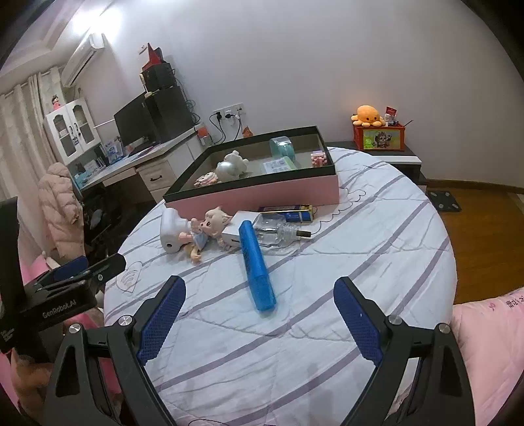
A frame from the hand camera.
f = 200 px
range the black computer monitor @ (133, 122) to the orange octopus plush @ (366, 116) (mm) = 1776
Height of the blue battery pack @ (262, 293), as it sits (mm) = 33
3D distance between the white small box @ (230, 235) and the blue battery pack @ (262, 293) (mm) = 101
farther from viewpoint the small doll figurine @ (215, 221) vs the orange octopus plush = orange octopus plush
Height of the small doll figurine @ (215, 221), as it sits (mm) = 34
